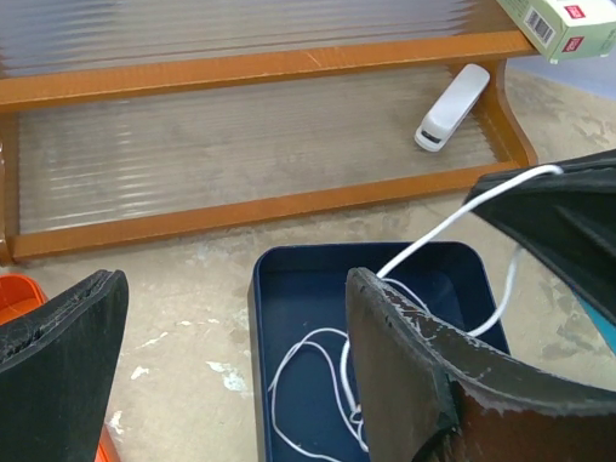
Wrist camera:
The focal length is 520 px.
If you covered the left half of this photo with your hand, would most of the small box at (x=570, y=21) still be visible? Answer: Yes.
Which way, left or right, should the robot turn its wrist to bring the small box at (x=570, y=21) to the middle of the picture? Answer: Right.
